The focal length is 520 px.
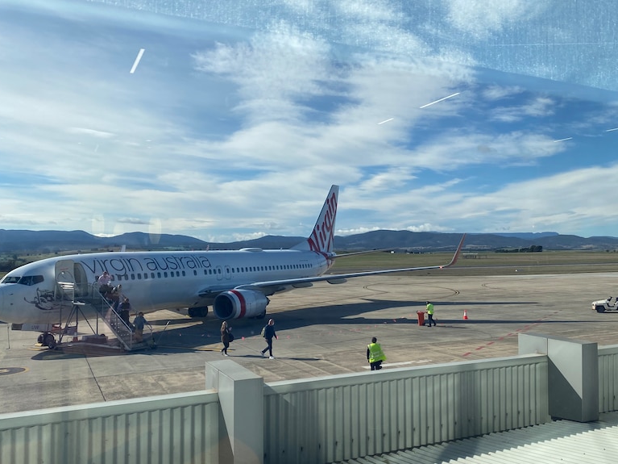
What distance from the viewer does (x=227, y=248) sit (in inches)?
1401

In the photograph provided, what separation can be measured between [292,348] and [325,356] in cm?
229

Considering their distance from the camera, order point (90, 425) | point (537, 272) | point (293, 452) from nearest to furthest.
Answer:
1. point (90, 425)
2. point (293, 452)
3. point (537, 272)

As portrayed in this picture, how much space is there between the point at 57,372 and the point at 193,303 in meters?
12.6

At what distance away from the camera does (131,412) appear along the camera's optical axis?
19.5ft

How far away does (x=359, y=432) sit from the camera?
7.21 metres

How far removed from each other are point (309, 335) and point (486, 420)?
16503 mm

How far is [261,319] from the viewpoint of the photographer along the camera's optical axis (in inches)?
1170

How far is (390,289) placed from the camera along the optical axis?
53.0m

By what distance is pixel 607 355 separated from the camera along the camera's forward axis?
8.95 m

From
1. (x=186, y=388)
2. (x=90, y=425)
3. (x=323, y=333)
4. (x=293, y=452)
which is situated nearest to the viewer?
(x=90, y=425)

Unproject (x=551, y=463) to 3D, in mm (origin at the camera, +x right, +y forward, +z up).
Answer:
(3072, 6548, -2931)

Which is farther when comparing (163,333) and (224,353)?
(163,333)

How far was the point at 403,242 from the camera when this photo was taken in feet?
127

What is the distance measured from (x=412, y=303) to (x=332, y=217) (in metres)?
12.1

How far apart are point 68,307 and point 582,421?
20.3 meters

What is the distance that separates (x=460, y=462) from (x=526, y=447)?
1160 mm

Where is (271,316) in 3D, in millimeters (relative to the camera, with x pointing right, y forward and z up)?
(-2348, 32063, -5254)

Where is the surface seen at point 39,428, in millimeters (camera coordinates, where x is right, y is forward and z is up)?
(-2881, 5521, -2100)

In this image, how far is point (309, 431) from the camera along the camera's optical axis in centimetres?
689

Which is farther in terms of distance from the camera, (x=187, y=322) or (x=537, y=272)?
(x=537, y=272)

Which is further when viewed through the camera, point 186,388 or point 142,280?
point 142,280

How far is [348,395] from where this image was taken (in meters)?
7.15
